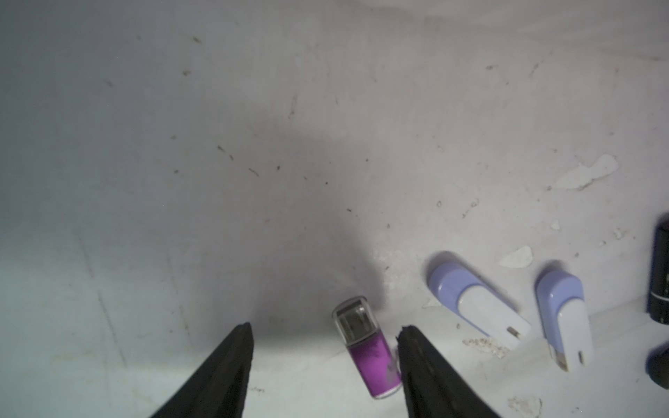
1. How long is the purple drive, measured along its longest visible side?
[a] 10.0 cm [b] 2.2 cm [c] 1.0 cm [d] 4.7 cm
d
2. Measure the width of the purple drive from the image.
1.6 cm
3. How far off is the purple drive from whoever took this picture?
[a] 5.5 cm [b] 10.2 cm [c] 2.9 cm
b
